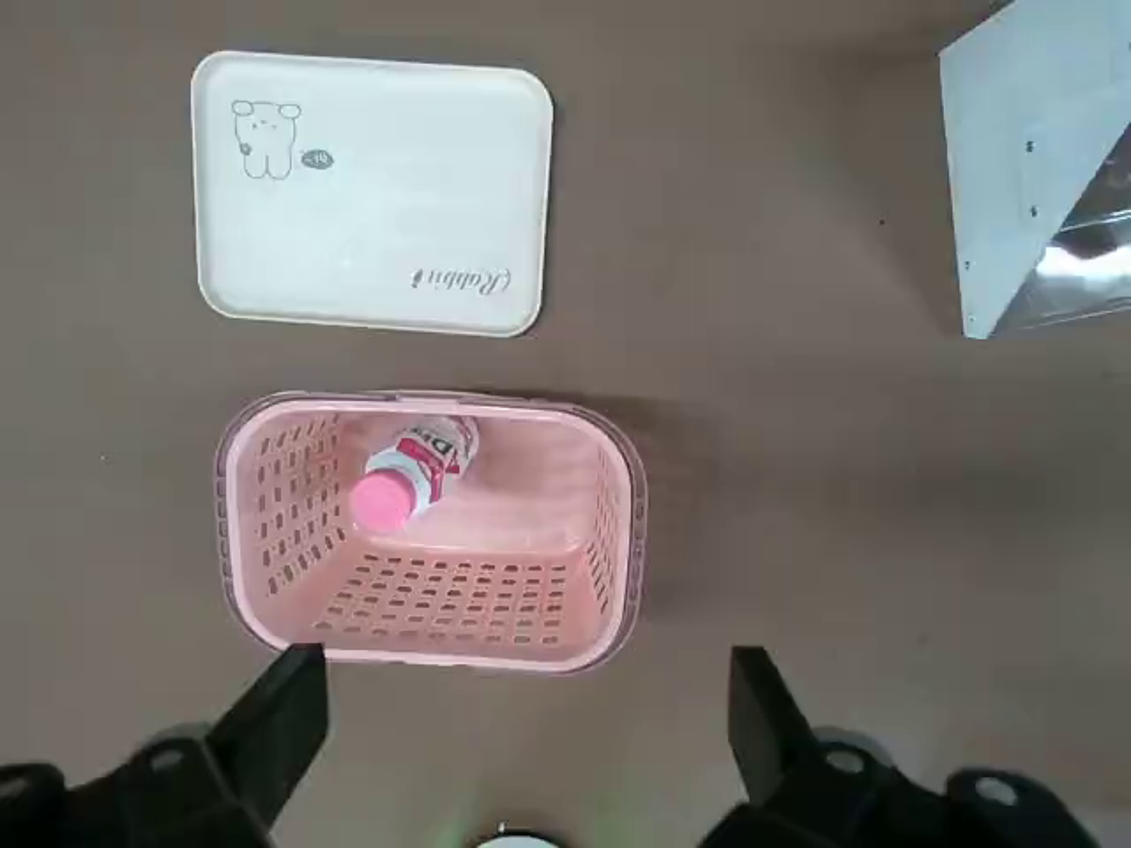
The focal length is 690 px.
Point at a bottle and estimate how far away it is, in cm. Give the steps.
Position in the image: (430, 454)
Edges: (392, 445), (438, 501)
Size in pixels = sqrt((438 - 392)^2 + (501 - 445)^2) = 72 px
Real size ≈ 5.1 cm
Depth = focal length * real size / size in pixels = 690 * 5.1 / 72 = 48.9 cm
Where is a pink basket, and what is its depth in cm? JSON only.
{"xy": [516, 575], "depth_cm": 63.5}
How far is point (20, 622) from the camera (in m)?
0.695
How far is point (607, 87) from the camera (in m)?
0.572
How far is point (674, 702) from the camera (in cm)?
68.8
